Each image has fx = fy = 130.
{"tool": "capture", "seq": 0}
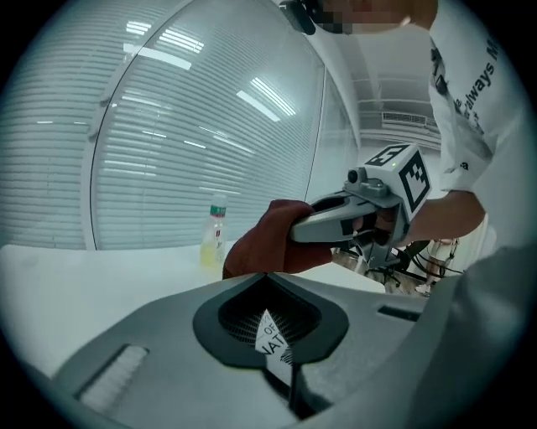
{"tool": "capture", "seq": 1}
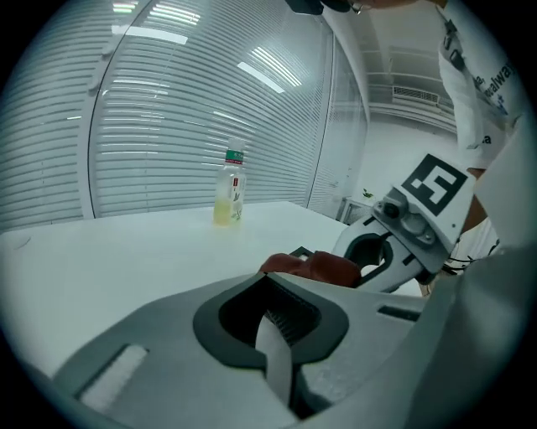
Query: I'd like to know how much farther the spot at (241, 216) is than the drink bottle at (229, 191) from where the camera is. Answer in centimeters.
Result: 11
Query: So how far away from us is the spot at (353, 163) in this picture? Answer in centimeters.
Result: 173
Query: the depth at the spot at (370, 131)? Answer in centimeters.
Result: 220
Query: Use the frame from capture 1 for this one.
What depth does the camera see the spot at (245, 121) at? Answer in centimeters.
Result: 40
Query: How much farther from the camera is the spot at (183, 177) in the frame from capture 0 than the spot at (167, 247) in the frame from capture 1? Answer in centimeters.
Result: 17
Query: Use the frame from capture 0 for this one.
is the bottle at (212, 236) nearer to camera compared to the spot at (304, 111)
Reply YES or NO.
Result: YES
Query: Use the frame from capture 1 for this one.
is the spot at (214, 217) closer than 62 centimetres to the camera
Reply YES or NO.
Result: YES
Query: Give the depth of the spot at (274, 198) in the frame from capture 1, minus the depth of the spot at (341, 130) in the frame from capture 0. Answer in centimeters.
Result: -62
